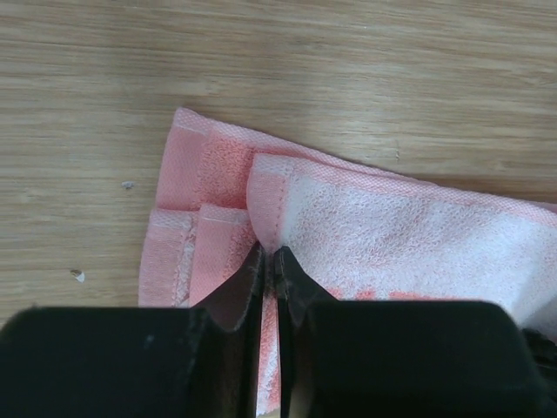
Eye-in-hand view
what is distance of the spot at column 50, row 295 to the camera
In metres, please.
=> Estimated at 0.157 m.
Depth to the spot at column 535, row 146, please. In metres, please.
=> The camera is 0.162 m from the spot at column 535, row 146.
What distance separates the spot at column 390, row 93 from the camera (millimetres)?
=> That's 140 mm.
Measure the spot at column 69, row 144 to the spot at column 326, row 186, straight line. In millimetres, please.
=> 103 mm
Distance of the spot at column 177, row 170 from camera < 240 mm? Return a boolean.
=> true
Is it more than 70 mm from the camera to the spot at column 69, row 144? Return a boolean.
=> true
